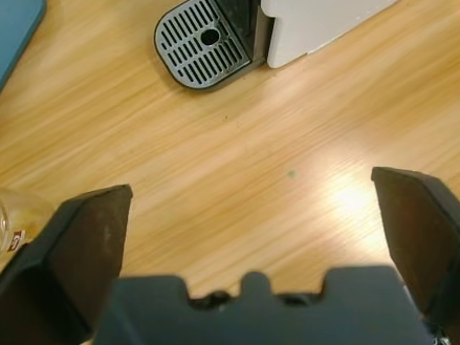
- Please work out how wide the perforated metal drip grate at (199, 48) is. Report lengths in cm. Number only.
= 7.4
